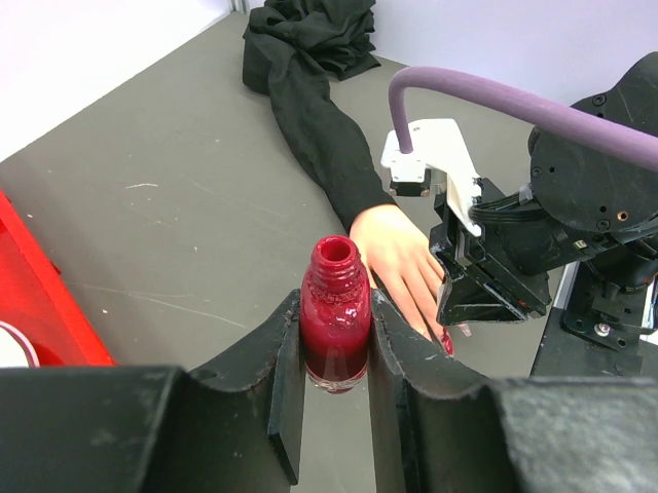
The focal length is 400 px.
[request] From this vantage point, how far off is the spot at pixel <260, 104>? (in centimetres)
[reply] 62.0
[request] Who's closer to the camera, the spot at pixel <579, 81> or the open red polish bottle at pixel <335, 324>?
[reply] open red polish bottle at pixel <335, 324>
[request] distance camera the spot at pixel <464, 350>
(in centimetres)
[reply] 39.5
